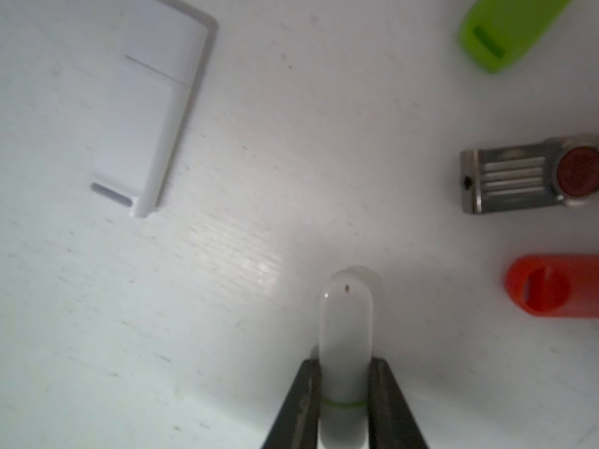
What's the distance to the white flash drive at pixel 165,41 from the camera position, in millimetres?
77 millimetres
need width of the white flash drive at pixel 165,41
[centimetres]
2.1 centimetres
